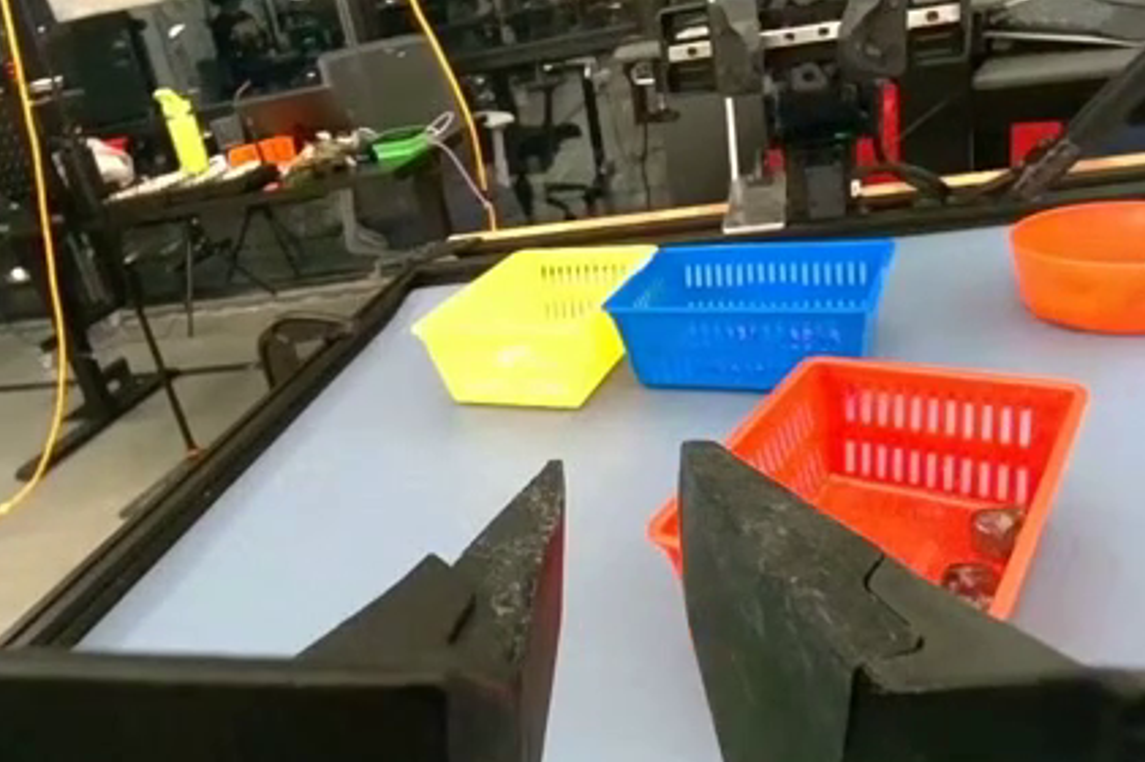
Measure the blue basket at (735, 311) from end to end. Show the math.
True size ≈ 14.0 cm
Edges: (616, 320), (874, 314)
Size in pixels = √((874 - 616)² + (320 - 314)²) = 258 px
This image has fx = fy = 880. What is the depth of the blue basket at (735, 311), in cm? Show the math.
Distance = focal length · true size / size in pixels = 880 · 14.0 / 258 = 47.8 cm
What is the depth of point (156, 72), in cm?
357.2
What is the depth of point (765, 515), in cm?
8.3
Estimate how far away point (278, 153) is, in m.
2.35
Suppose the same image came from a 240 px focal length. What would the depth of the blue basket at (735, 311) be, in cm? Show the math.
Distance = focal length · true size / size in pixels = 240 · 14.0 / 258 = 13.0 cm
